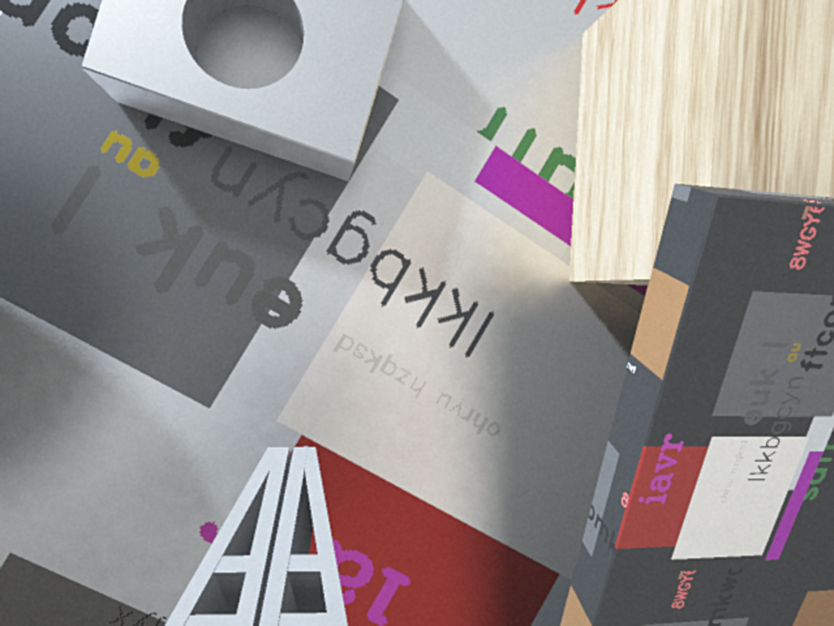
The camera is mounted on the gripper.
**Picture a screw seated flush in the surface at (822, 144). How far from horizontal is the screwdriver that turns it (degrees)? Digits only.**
90

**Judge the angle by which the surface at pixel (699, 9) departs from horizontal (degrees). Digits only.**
90

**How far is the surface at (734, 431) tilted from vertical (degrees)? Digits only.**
71

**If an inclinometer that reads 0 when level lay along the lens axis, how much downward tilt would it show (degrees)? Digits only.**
79

